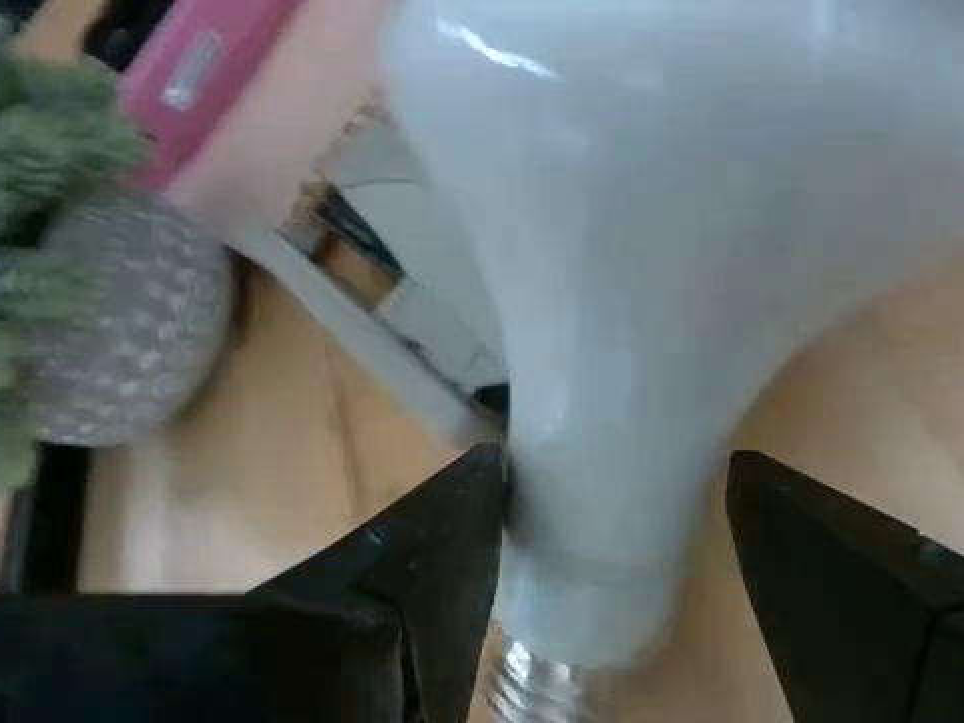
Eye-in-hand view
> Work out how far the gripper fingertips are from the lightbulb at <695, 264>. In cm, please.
4.3 centimetres
